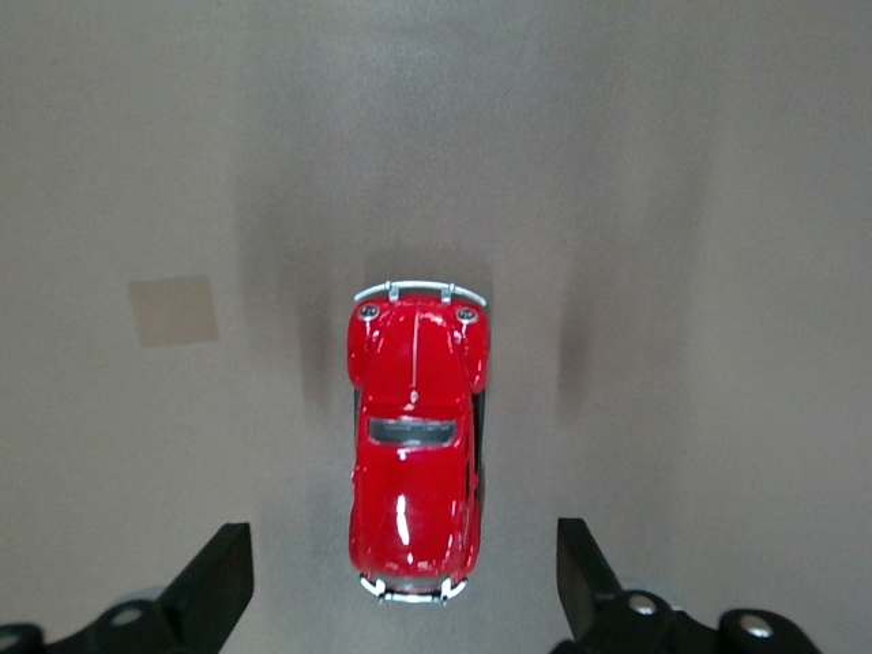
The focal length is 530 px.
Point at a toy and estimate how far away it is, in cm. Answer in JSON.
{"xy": [418, 344], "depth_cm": 15.7}
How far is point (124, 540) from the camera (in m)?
0.203
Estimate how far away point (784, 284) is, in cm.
17.8
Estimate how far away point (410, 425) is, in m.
0.158
